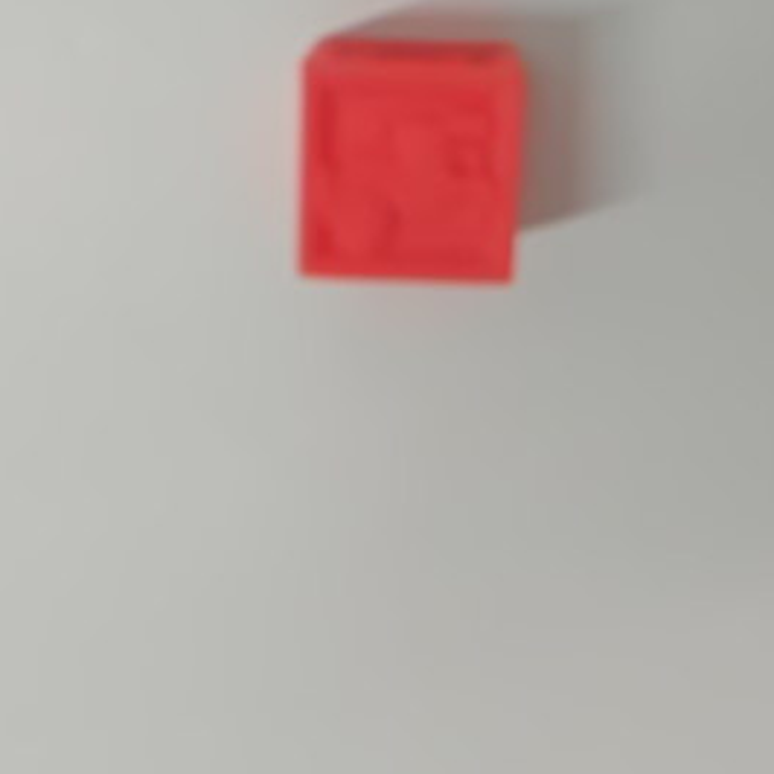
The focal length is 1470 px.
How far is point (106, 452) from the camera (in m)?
0.430
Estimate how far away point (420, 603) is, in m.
0.443
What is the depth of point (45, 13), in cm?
39.5
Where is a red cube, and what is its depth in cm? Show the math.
Pixel: (408, 120)
Endpoints: (302, 155), (520, 164)
Apparent size = √((520 - 302)² + (164 - 155)²) = 218 px
Physical size ≈ 5.3 cm
Depth = focal length · physical size / apparent size = 1470 · 5.3 / 218 = 35.7 cm
